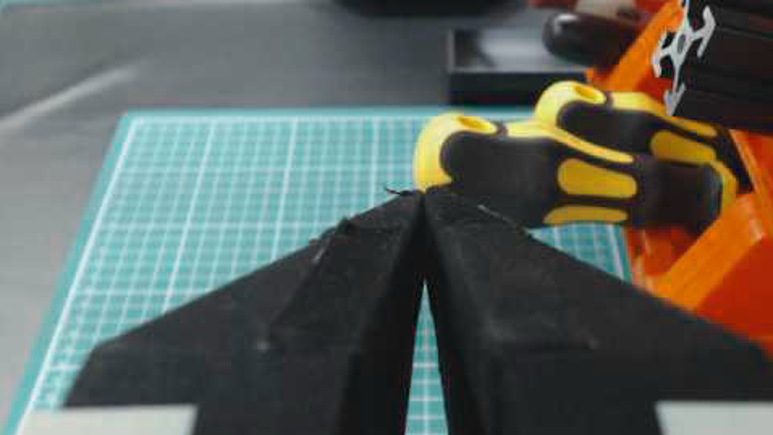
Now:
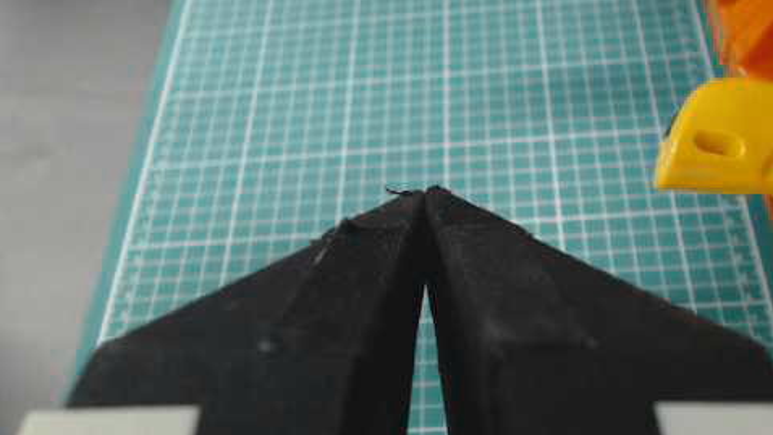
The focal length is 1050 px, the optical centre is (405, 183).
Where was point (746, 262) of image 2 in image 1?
out of view
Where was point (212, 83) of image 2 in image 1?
[125, 280]
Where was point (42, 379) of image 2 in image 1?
out of view
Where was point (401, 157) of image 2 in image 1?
hidden
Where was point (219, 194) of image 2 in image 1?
hidden
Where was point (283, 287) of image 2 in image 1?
on the gripper
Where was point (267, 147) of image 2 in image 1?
hidden
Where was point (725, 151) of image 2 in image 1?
out of view
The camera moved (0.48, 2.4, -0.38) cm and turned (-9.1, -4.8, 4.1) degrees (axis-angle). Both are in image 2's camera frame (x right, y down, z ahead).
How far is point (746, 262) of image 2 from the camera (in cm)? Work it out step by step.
Match in image 1: out of view, so can't triangulate
Estimated depth ≈ 42.2 cm
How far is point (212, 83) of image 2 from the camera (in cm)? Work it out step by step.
Match in image 1: (125, 280)
Lens distortion: small
Corrected for the turn = (125, 280) rotated by (9.1, 4.8, -4.1) degrees = (220, 129)
Disparity in y = 129 − 83 = 46 px
Pixels from centre = 129 − 183 = -54 px
Depth = (focal length × move down − pixels from centre × move ahead) / disparity = (1050 × 2.4 − (-54) × (-0.38)) / 46 = (2520 − 20.52) / 46 = 2499.48 / 46 = 54.3 cm
